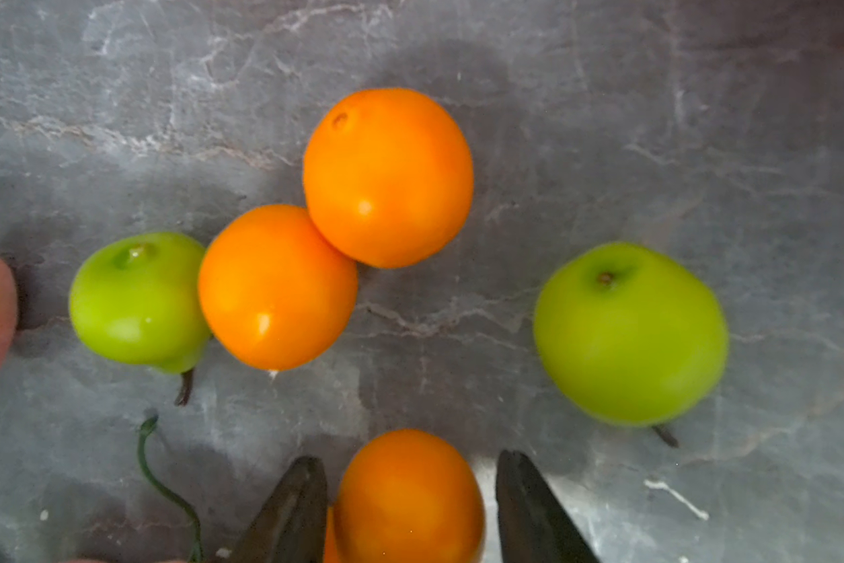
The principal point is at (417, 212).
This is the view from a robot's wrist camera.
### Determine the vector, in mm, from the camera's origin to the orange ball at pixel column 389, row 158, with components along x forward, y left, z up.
(79, 3, 10)

